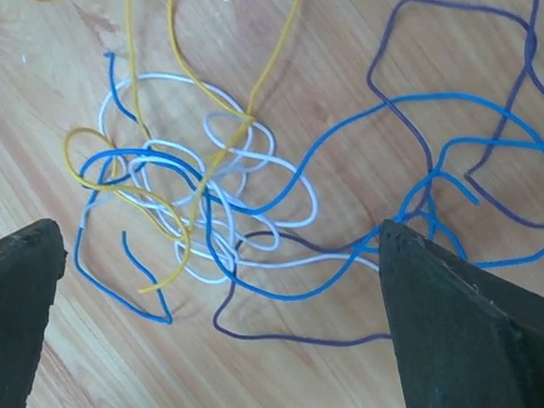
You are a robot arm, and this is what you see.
23 cm: is point (422, 289) farther than that from the camera?
Answer:
No
I'd like to know the distance between point (397, 147) and point (422, 289). Give it in cm.
Answer:
It's about 12.1 cm.
Distance, point (524, 31) to point (540, 364), in cm?
Answer:
Roughly 17.2 cm.
Which of point (397, 147) or point (540, 364) is the shorter distance from the camera?
Answer:
Pretty sure it's point (540, 364).
How far off is point (73, 374) from whoever took this picture, in cm?
Answer:
Approximately 29.0 cm.
Give me the direct distance from point (165, 45) to point (482, 154). Give it in cm.
Answer:
It comes to 14.2 cm.
